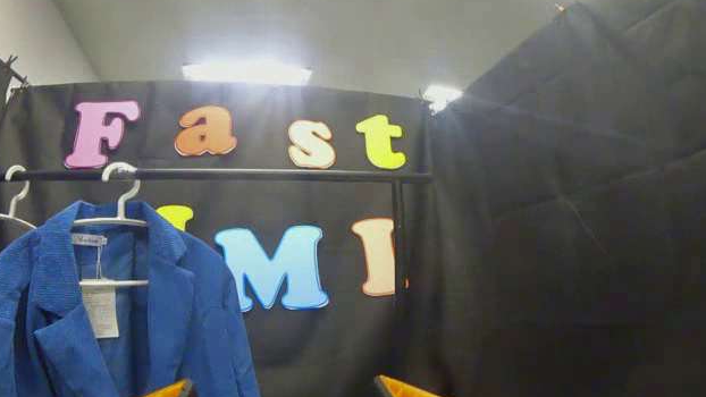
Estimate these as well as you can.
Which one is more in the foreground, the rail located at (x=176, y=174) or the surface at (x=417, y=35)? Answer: the rail located at (x=176, y=174)
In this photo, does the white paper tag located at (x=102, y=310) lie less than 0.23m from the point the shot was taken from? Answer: no
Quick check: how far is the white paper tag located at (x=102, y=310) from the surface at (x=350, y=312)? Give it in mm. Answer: 782mm
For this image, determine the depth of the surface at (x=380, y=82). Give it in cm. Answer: 334.0cm
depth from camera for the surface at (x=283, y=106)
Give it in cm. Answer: 138.2cm
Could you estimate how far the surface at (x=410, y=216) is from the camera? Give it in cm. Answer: 126.8cm
